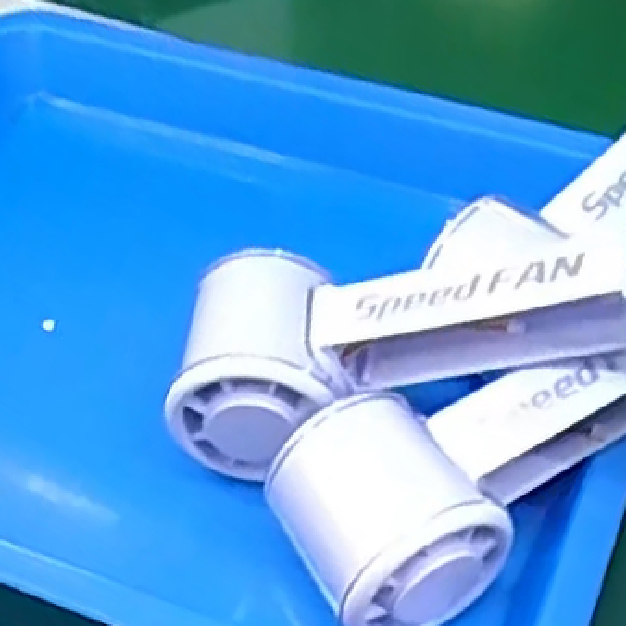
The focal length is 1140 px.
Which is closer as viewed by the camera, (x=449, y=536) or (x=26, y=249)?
(x=449, y=536)

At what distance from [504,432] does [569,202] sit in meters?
0.110

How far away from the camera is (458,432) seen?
0.347m

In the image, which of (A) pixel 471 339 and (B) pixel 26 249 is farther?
(B) pixel 26 249

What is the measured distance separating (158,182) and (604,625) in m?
0.343

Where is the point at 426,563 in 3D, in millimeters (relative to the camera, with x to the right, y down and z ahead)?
(32, 71, 314)

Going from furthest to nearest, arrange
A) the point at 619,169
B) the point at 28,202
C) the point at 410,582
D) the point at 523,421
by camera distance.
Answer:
the point at 28,202 → the point at 619,169 → the point at 523,421 → the point at 410,582

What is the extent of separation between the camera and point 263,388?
360mm

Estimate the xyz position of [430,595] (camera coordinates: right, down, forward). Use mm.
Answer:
(35, 84, 330)

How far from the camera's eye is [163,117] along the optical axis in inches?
22.84

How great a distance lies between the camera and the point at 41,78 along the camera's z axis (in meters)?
0.538

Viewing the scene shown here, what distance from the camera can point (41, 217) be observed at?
0.542 m

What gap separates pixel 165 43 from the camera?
577mm

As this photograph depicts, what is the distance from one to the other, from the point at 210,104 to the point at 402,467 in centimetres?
30.9

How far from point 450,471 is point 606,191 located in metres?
0.142

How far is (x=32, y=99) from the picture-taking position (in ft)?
1.758

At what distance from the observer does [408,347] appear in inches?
14.94

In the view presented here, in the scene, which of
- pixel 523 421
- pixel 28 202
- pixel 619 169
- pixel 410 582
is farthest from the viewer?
pixel 28 202

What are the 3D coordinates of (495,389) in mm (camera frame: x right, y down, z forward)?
(57, 24, 358)

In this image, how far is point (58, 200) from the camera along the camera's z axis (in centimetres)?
54.8

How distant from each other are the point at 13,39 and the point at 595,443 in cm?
31.9
